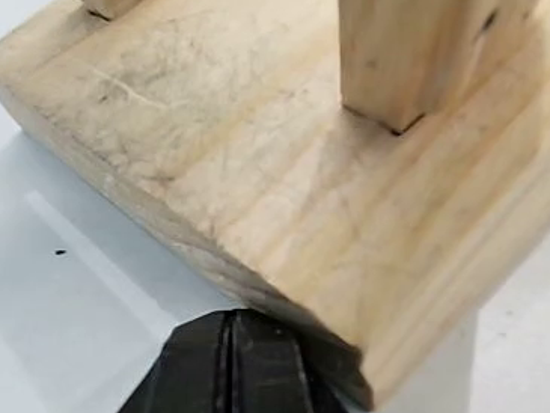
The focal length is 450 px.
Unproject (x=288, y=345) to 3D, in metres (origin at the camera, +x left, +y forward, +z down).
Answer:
(-0.002, 0.069, 0.022)

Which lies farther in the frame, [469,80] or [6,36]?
[6,36]

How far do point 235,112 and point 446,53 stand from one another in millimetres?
42

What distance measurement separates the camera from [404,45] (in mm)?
78

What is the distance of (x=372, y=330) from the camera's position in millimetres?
64

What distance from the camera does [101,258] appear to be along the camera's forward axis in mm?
121

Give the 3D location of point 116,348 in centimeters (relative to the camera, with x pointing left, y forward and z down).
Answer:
(3.7, 10.1, 3.3)

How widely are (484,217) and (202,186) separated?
0.05 metres

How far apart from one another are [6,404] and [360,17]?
10.7 cm

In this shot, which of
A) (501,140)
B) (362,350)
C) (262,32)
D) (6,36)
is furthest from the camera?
(6,36)

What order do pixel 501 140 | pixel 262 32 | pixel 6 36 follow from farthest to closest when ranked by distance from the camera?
1. pixel 6 36
2. pixel 262 32
3. pixel 501 140

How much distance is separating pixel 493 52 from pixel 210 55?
5.8cm

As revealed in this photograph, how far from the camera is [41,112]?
11.6cm

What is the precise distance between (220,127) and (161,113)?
16mm

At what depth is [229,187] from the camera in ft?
0.30

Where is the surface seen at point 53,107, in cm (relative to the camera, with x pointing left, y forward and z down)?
(5.5, 11.5, -2.4)

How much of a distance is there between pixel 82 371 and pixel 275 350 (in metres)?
0.06

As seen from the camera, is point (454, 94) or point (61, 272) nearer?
point (454, 94)

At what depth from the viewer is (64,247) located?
0.13 meters

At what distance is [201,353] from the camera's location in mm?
66

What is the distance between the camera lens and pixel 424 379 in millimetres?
87

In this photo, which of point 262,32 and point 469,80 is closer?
point 469,80

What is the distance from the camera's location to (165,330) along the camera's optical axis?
10.2cm
